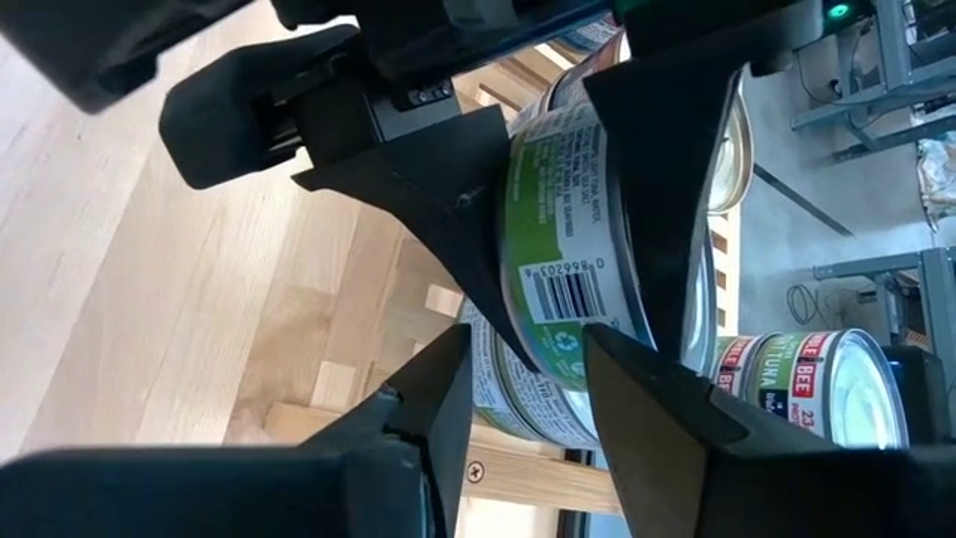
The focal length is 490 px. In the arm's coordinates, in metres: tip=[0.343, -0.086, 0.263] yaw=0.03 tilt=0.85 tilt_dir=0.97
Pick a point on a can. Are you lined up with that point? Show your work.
Can: at (822, 383)
Where the gripper would land, going straight down: (264, 392)
Offset right in the picture ≈ 0.156 m
Offset up in the picture ≈ -0.002 m
Picture right, in the arm's axes = (cos(yaw), sin(yaw)) = (cos(0.03), sin(0.03)) = (1.000, 0.030)
Picture up, in the arm's axes = (-sin(yaw), cos(yaw)) = (-0.030, 1.000)
Move = offset right × picture right + offset up × picture up = 0.156 × (1.000, 0.030) + (-0.002) × (-0.030, 1.000) = (0.156, 0.003) m
Goal = tip + move = (0.343, -0.086) + (0.156, 0.003) = (0.499, -0.083) m
Length of the move = √(0.156² + 0.003²) = 0.156 m
Lined up (within 0.02 m)? 0.156 ≥ 0.02, so no
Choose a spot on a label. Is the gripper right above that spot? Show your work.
Label: at (565, 290)
Where the gripper would land, going straight down: (264, 392)
Offset right in the picture ≈ 0.011 m
Offset up in the picture ≈ 0.016 m
Picture right, in the arm's axes = (cos(yaw), sin(yaw)) = (cos(0.03), sin(0.03)) = (1.000, 0.030)
Picture up, in the arm's axes = (-sin(yaw), cos(yaw)) = (-0.030, 1.000)
Move = offset right × picture right + offset up × picture up = 0.011 × (1.000, 0.030) + 0.016 × (-0.030, 1.000) = (0.011, 0.016) m
Goal = tip + move = (0.343, -0.086) + (0.011, 0.016) = (0.354, -0.070) m
Length of the move = √(0.011² + 0.016²) = 0.019 m
Lined up (within 0.02 m)? 0.019 < 0.02, so yes
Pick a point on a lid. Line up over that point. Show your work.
Lid: at (868, 423)
Where the gripper would land, going straight down: (264, 392)
Offset right in the picture ≈ 0.198 m
Offset up in the picture ≈ -0.017 m
Picture right, in the arm's axes = (cos(yaw), sin(yaw)) = (cos(0.03), sin(0.03)) = (1.000, 0.030)
Picture up, in the arm's axes = (-sin(yaw), cos(yaw)) = (-0.030, 1.000)
Move = offset right × picture right + offset up × picture up = 0.198 × (1.000, 0.030) + (-0.017) × (-0.030, 1.000) = (0.199, -0.011) m
Goal = tip + move = (0.343, -0.086) + (0.199, -0.011) = (0.542, -0.097) m
Length of the move = √(0.199² + (-0.011)²) = 0.199 m
Already lined up (within 0.02 m)? 0.199 ≥ 0.02, so no
